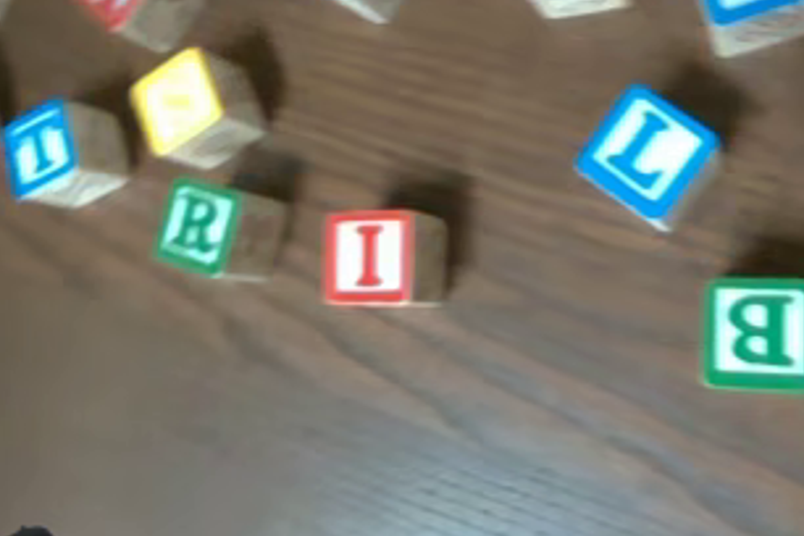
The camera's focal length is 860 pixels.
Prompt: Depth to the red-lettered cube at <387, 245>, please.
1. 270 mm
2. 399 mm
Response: 1

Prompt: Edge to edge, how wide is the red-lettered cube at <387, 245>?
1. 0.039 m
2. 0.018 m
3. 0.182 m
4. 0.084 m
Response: 1

